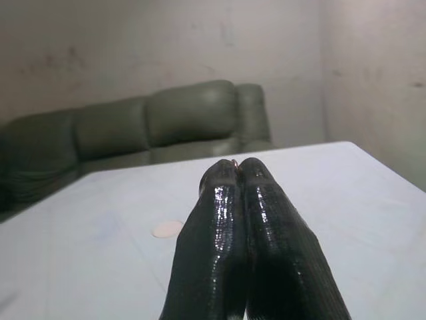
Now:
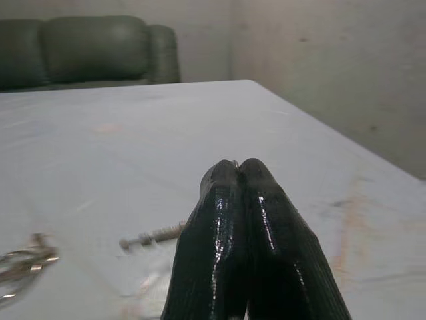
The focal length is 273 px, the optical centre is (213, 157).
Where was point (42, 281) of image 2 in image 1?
out of view
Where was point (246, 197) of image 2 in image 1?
on the gripper
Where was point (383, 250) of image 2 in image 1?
out of view
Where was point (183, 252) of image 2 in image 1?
on the gripper
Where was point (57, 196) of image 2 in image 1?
out of view
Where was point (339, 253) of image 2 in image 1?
out of view
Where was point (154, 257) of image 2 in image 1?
out of view
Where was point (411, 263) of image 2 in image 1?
out of view
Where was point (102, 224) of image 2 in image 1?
out of view
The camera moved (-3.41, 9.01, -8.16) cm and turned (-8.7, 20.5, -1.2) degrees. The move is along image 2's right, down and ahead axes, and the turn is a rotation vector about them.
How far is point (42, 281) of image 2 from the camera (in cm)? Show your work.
In image 1: out of view, so can't triangulate
Depth by eye ~ 18.5 cm
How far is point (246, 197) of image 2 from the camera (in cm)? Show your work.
In image 1: it moves with the camera, so can't triangulate
Depth by eye ~ 7.5 cm
